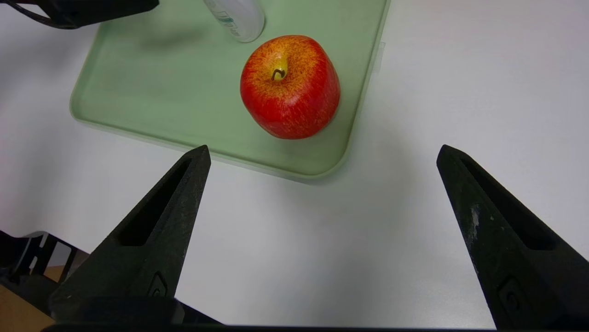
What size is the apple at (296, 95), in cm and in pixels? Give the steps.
Real size ≈ 7.9 cm
Edge pixels: (261, 45), (320, 130)
Size in the image = √((320 - 261)² + (130 - 45)²) = 103 px
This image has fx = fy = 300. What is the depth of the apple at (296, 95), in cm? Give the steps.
Distance from the camera = focal length · real size / size in the image = 300 · 7.9 / 103 = 23.0 cm
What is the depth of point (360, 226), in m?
0.243
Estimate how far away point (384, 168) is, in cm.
24.7
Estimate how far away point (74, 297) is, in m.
0.060
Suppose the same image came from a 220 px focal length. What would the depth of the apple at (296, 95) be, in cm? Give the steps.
Distance from the camera = focal length · real size / size in the image = 220 · 7.9 / 103 = 16.9 cm
